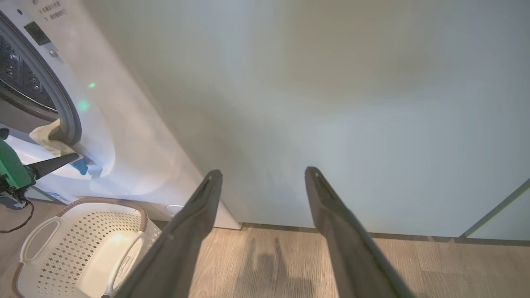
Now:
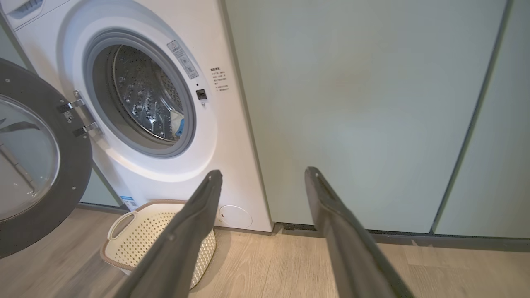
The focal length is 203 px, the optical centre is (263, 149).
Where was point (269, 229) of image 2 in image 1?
[236, 227]
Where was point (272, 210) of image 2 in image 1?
[233, 210]
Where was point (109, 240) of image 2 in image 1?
[23, 263]
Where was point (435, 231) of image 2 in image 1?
[470, 235]
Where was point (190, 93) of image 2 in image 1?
[22, 34]
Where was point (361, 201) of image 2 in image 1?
[367, 204]
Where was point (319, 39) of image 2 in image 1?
out of view
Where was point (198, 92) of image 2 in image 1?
[29, 29]
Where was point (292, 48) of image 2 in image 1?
out of view
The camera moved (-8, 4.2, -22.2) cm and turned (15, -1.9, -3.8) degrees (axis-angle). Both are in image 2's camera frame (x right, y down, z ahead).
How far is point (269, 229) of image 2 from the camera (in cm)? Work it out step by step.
Match in image 1: (236, 227)
Lens distortion: small
Without the rotation = (236, 227) rotated by (-15, 1.9, 3.8) degrees = (231, 294)
Parallax in y = 294 - 229 = 65 px
Pixels from centre = 294 - 149 = 145 px
Depth = (focal length × move down - pixels from centre × move ahead) / parallax = (203 × 4.2 - 145 × (-22.2)) / 65 = (852.6 - (-3219)) / 65 = 4071.6 / 65 = 62.6 cm
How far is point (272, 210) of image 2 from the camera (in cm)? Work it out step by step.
Match in image 1: (233, 210)
Lens distortion: small
Without the rotation = (233, 210) rotated by (-15, 1.9, 3.8) degrees = (230, 272)
Parallax in y = 272 - 210 = 62 px
Pixels from centre = 272 - 149 = 123 px
Depth = (focal length × move down - pixels from centre × move ahead) / parallax = (203 × 4.2 - 123 × (-22.2)) / 62 = (852.6 - (-2730.6)) / 62 = 3583.2 / 62 = 57.8 cm
